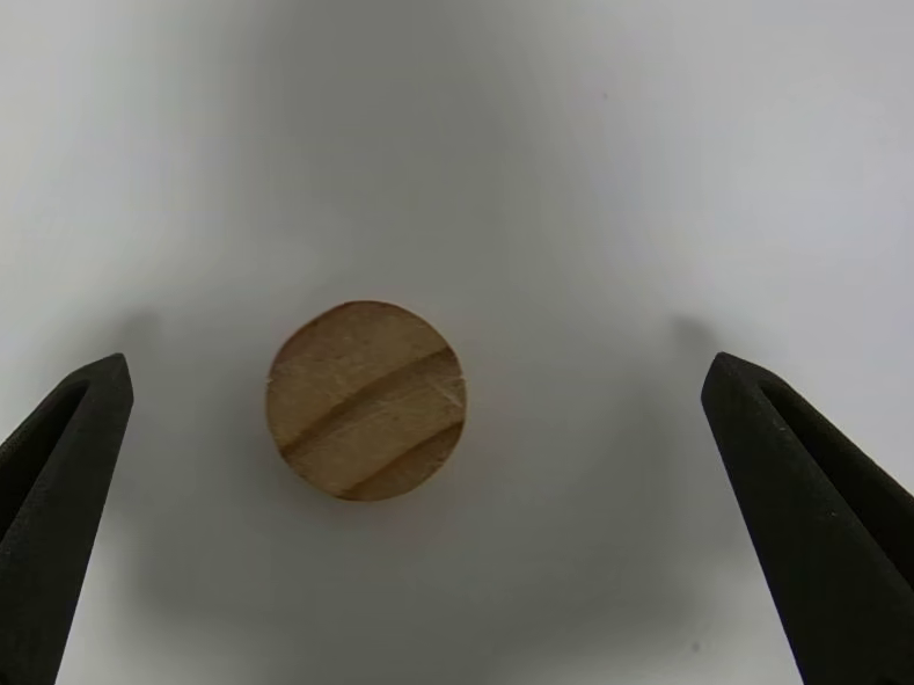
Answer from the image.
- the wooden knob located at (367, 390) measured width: 3.4 cm
